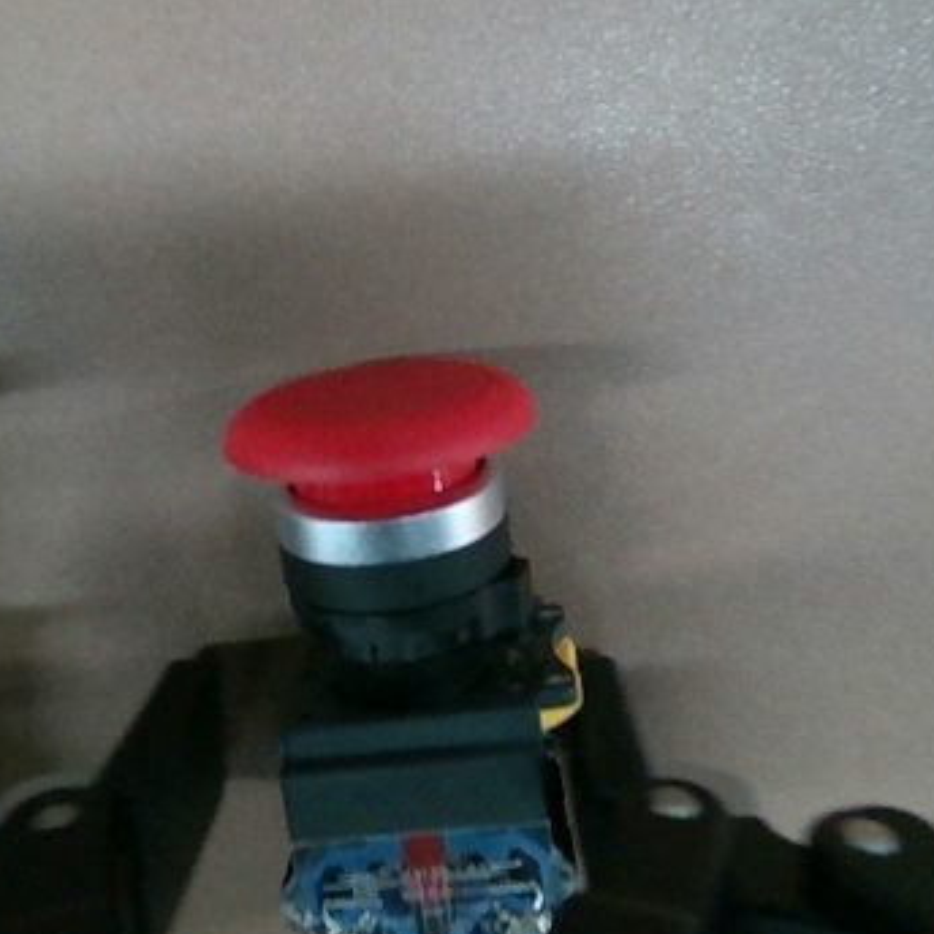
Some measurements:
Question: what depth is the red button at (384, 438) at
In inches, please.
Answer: 5.0 inches, roughly.

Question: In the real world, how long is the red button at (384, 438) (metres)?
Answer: It's 0.038 metres long.

